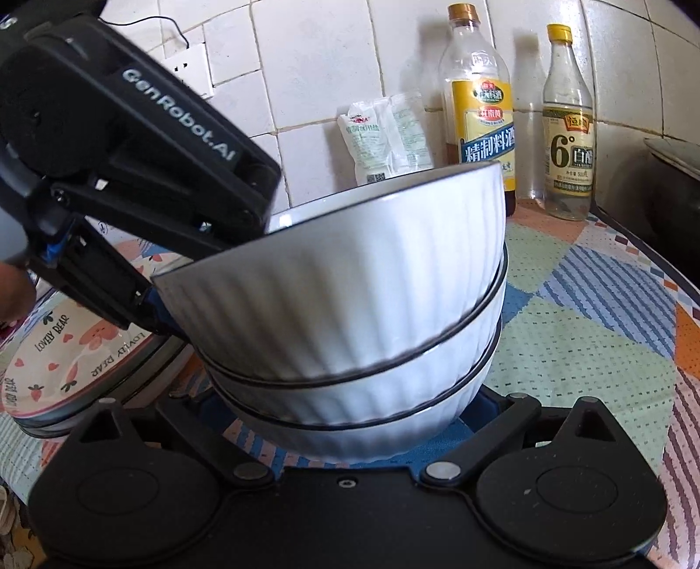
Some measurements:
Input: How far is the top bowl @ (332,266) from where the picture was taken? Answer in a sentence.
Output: Measured from the camera, the top bowl @ (332,266) is 55 mm away.
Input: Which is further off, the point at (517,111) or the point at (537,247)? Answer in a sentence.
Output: Of the point at (517,111) and the point at (537,247), the one with the larger depth is the point at (517,111).
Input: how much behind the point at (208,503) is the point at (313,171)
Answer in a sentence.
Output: How much farther the point at (313,171) is than the point at (208,503) from the camera: 377 mm.
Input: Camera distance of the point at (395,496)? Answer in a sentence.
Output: Judging by eye, the point at (395,496) is 51 mm from the camera.
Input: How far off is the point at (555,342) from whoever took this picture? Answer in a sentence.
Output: Measured from the camera, the point at (555,342) is 170 mm away.
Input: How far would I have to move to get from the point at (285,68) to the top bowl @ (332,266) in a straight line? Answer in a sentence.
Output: The segment joining the point at (285,68) and the top bowl @ (332,266) has a length of 423 mm.
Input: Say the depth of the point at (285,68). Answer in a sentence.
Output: Looking through the camera, the point at (285,68) is about 343 mm away.
